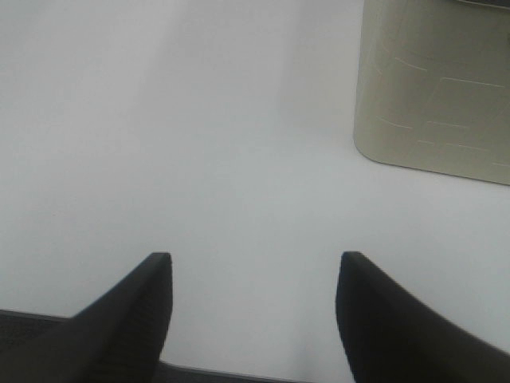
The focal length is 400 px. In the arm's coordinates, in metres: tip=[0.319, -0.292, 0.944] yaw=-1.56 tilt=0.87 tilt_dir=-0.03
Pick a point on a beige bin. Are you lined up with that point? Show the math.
Beige bin: pixel (435, 87)
Going straight down, the gripper lands at: (235, 353)
Offset right in the picture ≈ 0.148 m
Offset up in the picture ≈ 0.178 m
Picture right, in the arm's axes = (cos(yaw), sin(yaw)) = (cos(-1.56), sin(-1.56)) = (0.011, -1.000)
Picture up, in the arm's axes = (-sin(yaw), cos(yaw)) = (1.000, 0.011)
Move = offset right * picture right + offset up * picture up = 0.148 * (0.011, -1.000) + 0.178 * (1.000, 0.011) = (0.180, -0.146) m
Goal = tip + move = (0.319, -0.292) + (0.180, -0.146) = (0.499, -0.438) m
Length of the move = sqrt(0.180^2 + (-0.146)^2) = 0.232 m
Lined up (within 0.02 m)? 0.232 >= 0.02, so no
